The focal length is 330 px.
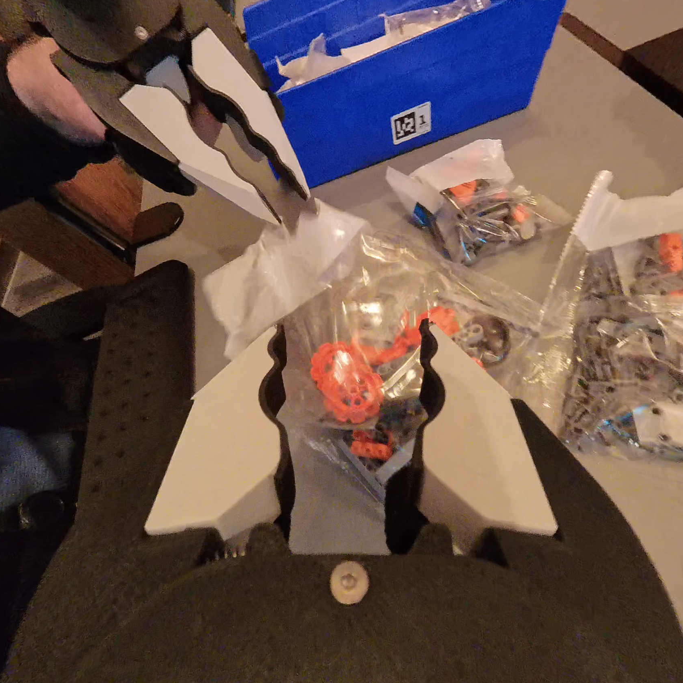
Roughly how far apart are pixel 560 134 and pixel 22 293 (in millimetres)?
2372

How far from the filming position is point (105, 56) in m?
0.184

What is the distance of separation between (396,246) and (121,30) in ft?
0.609

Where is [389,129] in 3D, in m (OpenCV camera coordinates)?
(0.051, -0.218, 0.347)

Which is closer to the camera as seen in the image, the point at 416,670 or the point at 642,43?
the point at 416,670

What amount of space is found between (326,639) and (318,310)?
0.531 feet

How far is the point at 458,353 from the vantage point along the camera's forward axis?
11.0 cm

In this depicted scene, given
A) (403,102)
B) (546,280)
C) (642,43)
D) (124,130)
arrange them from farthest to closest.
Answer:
(642,43) → (403,102) → (546,280) → (124,130)

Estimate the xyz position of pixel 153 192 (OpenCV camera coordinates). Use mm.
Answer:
(-262, -207, 479)

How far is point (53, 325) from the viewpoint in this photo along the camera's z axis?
1.780 ft

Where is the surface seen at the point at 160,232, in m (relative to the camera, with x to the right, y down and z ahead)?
(-0.223, -0.134, 0.420)

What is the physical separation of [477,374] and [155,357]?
0.298m

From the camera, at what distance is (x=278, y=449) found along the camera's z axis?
75mm

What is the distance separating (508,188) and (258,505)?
1.104 ft

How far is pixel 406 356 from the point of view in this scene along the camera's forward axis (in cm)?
18.5

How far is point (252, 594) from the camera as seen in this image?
0.047 m

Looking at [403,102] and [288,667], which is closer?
[288,667]

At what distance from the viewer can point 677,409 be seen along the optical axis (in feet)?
0.593

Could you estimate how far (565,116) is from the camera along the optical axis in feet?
1.109

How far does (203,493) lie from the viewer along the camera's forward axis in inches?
2.57

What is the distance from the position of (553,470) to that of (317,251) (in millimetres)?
172

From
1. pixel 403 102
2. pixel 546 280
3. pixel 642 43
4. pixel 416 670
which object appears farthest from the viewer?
pixel 642 43
